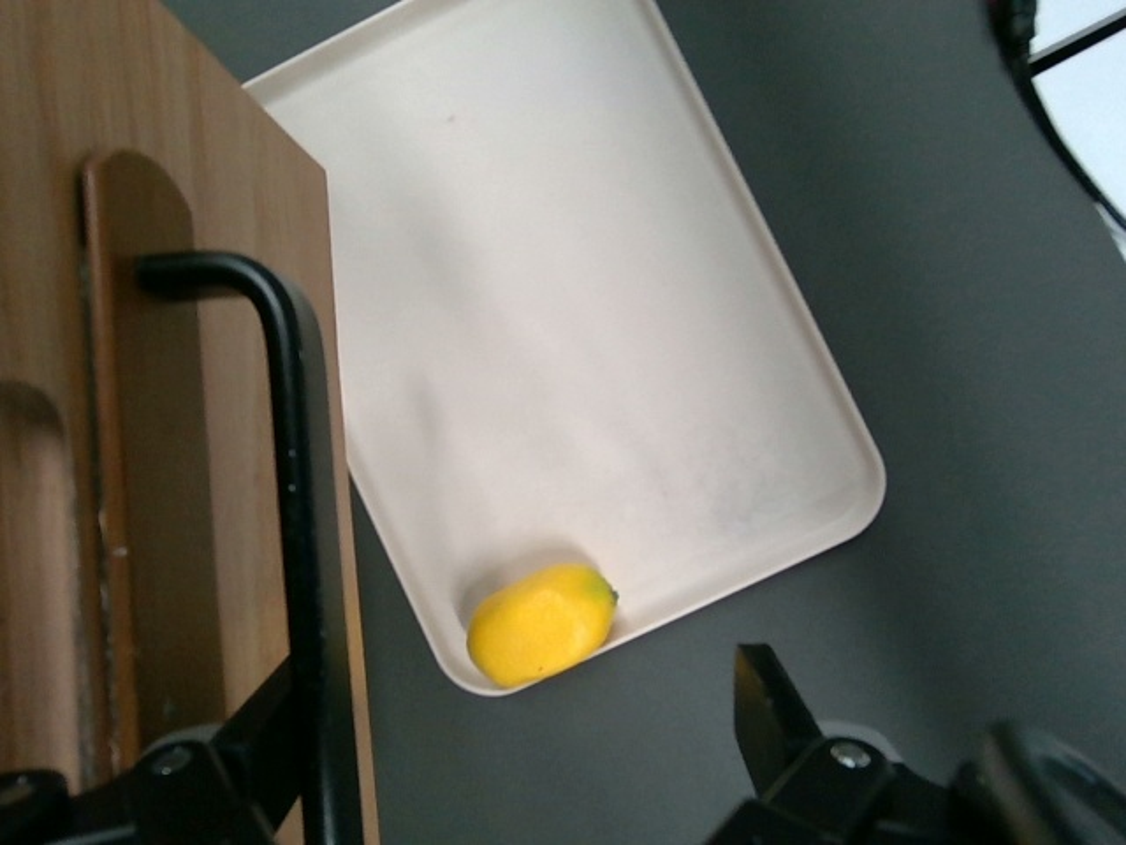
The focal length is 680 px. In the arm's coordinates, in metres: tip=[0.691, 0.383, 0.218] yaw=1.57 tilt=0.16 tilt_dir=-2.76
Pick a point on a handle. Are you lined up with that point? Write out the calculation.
Handle: pixel (291, 493)
Where the gripper would land: (582, 526)
Error right in the picture ≈ -0.037 m
Error up in the picture ≈ 0.041 m
Picture right, in the arm's axes = (cos(yaw), sin(yaw)) = (cos(1.57), sin(1.57)) = (0.001, 1.000)
Picture up, in the arm's axes = (-sin(yaw), cos(yaw)) = (-1.000, 0.001)
Move = error right × picture right + error up × picture up = -0.037 × (0.001, 1.000) + 0.041 × (-1.000, 0.001) = (-0.041, -0.037) m
Target = tip + move = (0.691, 0.383) + (-0.041, -0.037) = (0.650, 0.346) m
Distance to move = √((-0.041)² + (-0.037)²) = 0.055 m
Lined up (within 0.02 m)? 0.055 ≥ 0.02, so no
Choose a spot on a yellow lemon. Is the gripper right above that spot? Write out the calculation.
Yellow lemon: pixel (537, 627)
Where the gripper would land: (582, 526)
Error right in the picture ≈ -0.021 m
Error up in the picture ≈ -0.045 m
Picture right, in the arm's axes = (cos(yaw), sin(yaw)) = (cos(1.57), sin(1.57)) = (0.001, 1.000)
Picture up, in the arm's axes = (-sin(yaw), cos(yaw)) = (-1.000, 0.001)
Move = error right × picture right + error up × picture up = -0.021 × (0.001, 1.000) + (-0.045) × (-1.000, 0.001) = (0.045, -0.021) m
Target = tip + move = (0.691, 0.383) + (0.045, -0.021) = (0.736, 0.362) m
Distance to move = √(0.045² + (-0.021)²) = 0.050 m
Lined up (within 0.02 m)? 0.050 ≥ 0.02, so no
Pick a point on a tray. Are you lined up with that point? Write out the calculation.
Tray: pixel (581, 315)
Where the gripper would land: (582, 526)
Error right in the picture ≈ 0.002 m
Error up in the picture ≈ 0.120 m
Picture right, in the arm's axes = (cos(yaw), sin(yaw)) = (cos(1.57), sin(1.57)) = (0.001, 1.000)
Picture up, in the arm's axes = (-sin(yaw), cos(yaw)) = (-1.000, 0.001)
Move = error right × picture right + error up × picture up = 0.002 × (0.001, 1.000) + 0.120 × (-1.000, 0.001) = (-0.120, 0.002) m
Target = tip + move = (0.691, 0.383) + (-0.120, 0.002) = (0.571, 0.385) m
Distance to move = √((-0.120)² + 0.002²) = 0.120 m
Lined up (within 0.02 m)? 0.120 ≥ 0.02, so no
